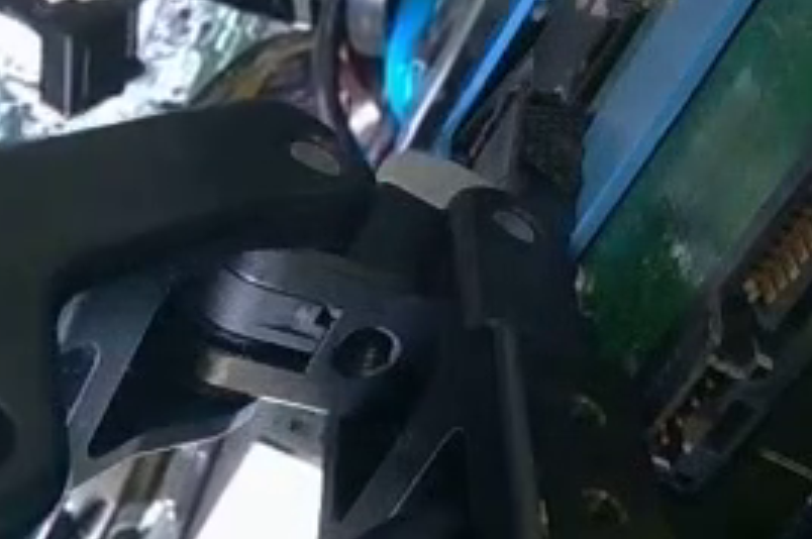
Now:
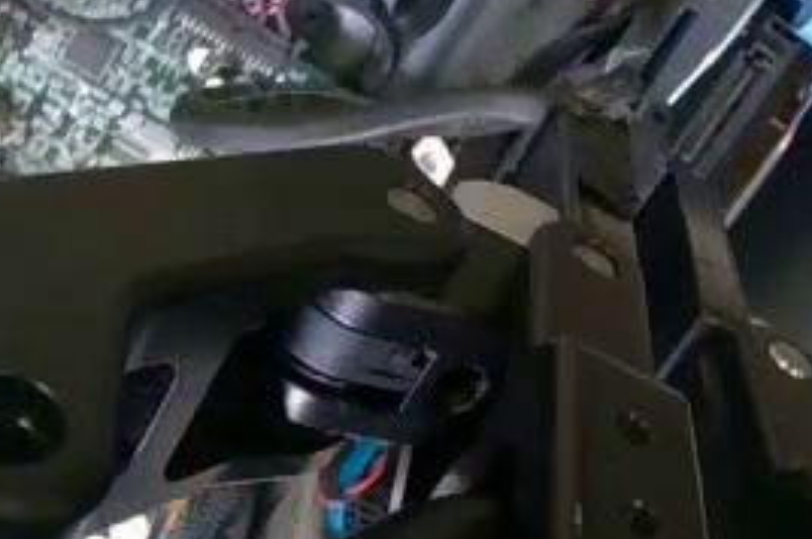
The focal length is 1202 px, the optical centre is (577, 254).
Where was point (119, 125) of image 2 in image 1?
out of view
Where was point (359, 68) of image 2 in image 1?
out of view
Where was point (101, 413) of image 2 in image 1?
on the gripper
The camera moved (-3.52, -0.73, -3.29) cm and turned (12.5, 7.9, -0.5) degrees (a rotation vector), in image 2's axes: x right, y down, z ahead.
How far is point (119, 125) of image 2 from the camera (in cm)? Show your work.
In image 1: out of view, so can't triangulate
Depth by eye ≈ 33.6 cm
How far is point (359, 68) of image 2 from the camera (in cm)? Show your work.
In image 1: out of view, so can't triangulate
Depth by eye ≈ 34.4 cm
